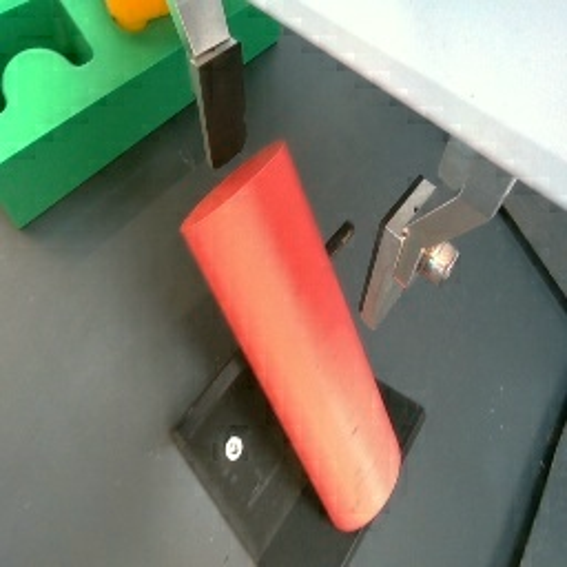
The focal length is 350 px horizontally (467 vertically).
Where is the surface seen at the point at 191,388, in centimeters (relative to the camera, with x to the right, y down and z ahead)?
(-5.4, 5.0, 21.6)

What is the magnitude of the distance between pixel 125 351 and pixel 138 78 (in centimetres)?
12.2

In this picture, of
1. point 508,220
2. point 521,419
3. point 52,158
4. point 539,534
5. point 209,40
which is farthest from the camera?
point 508,220

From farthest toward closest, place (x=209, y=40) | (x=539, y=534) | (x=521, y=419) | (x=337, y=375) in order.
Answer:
(x=521, y=419) → (x=539, y=534) → (x=337, y=375) → (x=209, y=40)

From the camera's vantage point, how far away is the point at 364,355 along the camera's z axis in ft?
0.592

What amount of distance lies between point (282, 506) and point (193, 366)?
8.5 cm

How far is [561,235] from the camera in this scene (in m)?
0.324

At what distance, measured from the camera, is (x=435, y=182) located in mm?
324

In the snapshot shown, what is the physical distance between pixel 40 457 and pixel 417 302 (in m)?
0.271

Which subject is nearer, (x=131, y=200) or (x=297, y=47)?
(x=131, y=200)

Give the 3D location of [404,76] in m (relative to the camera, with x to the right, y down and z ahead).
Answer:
(0.027, -0.033, 0.072)

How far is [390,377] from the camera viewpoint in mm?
263

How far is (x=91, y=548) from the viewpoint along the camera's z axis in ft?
0.599

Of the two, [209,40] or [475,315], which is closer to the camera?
[209,40]

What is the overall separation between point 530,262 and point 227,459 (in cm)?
32.7

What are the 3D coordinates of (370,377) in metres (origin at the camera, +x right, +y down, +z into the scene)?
(0.050, 0.038, 0.184)

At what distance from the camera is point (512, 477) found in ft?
0.909

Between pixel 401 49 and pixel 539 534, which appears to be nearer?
pixel 401 49

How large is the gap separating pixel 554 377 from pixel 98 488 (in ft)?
1.240

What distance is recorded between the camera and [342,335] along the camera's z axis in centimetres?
16.2

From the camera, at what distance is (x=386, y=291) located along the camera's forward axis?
12.3 centimetres

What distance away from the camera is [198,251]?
0.447 feet
